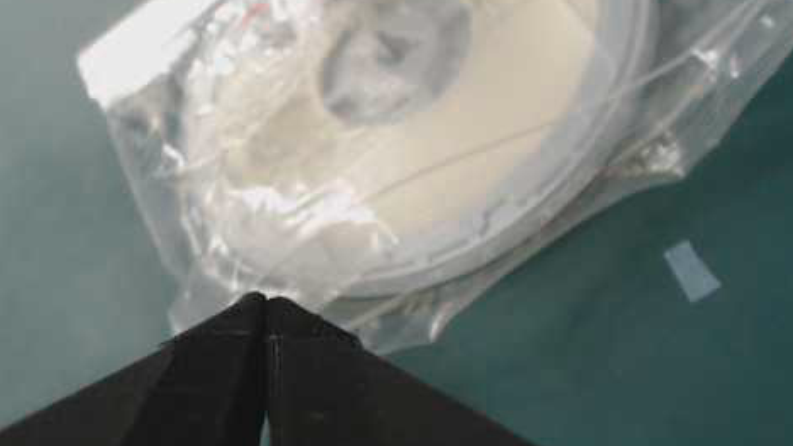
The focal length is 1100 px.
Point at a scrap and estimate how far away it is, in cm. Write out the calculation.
Position in the image: (690, 270)
Edges: (671, 246), (708, 295)
Size in pixels = sqrt((708 - 671)**2 + (295 - 246)**2) = 61 px
Physical size ~ 1.7 cm
Depth = focal length * physical size / size in pixels = 1100 * 1.7 / 61 = 30.7 cm
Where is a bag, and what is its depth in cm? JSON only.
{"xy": [704, 21], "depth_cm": 32.5}
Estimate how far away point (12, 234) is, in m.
0.45
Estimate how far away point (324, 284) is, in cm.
36.0
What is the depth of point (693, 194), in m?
0.31
